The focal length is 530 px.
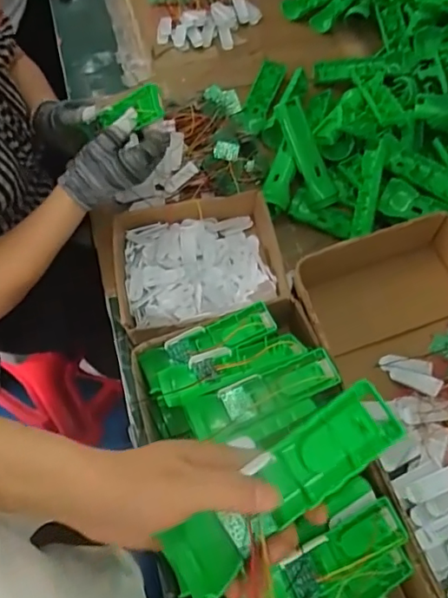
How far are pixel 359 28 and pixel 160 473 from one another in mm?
1008

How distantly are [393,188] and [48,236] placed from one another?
48.1 centimetres

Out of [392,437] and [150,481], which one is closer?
[150,481]

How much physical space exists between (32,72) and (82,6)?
317mm

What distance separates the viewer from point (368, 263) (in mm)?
721

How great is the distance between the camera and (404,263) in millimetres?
724

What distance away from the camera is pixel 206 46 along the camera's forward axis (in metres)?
0.971

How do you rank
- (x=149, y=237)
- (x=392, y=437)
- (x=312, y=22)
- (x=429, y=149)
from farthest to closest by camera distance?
1. (x=312, y=22)
2. (x=429, y=149)
3. (x=149, y=237)
4. (x=392, y=437)

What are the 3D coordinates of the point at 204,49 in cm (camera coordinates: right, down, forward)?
(-3.7, -46.7, 96.7)

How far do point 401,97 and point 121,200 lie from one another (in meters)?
0.497

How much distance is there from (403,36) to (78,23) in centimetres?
66.0

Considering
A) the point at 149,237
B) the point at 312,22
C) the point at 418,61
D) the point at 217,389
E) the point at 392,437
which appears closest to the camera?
the point at 392,437

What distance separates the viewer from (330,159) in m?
0.827

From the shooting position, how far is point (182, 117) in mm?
831

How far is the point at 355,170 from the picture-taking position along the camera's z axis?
80.9cm

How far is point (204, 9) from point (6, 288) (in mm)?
706

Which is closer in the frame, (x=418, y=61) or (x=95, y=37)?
(x=418, y=61)

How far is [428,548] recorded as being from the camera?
566 millimetres

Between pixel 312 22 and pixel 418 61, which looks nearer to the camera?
pixel 418 61

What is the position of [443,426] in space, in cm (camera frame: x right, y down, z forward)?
(24.1, 14.0, 61.0)

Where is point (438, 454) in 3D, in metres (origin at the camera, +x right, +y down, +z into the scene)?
(0.225, 0.163, 0.584)

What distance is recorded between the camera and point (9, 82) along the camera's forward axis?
73.1cm

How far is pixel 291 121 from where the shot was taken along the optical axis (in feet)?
2.573
